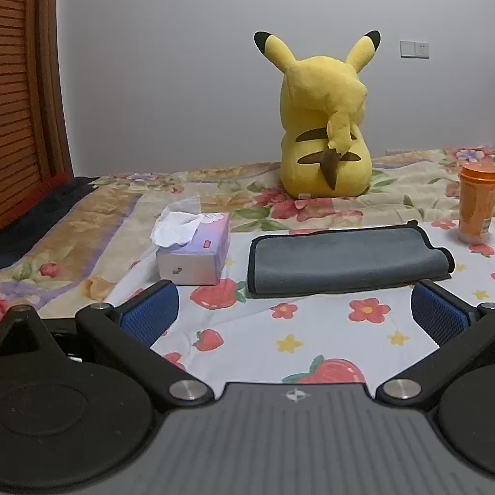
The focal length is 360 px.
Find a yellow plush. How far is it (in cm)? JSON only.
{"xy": [325, 155], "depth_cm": 83.3}
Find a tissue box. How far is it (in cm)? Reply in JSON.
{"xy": [195, 263], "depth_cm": 49.6}
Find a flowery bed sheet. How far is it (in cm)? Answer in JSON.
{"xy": [79, 261], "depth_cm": 57.0}
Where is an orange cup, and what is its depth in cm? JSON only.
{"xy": [482, 180], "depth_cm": 55.1}
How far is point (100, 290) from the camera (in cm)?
51.3
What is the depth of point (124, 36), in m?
1.616
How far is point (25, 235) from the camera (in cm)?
59.3
